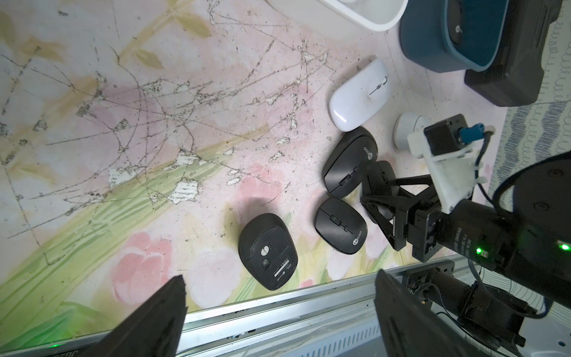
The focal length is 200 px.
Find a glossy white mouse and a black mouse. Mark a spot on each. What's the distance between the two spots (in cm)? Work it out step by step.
Glossy white mouse: pixel (363, 93), depth ≈ 25.3 cm
Black mouse: pixel (351, 159), depth ≈ 25.8 cm
Gap in the image plane ≈ 7.8 cm
Depth gap = 25.8 − 25.3 = 0.5 cm
Total distance = √(gap in the image plane² + depth gap²) = √(7.8² + 0.5²) = 7.8 cm
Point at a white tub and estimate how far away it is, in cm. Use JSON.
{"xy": [349, 15], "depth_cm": 17.7}
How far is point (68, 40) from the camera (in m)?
0.147
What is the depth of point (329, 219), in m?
0.265
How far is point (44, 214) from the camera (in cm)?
15.4
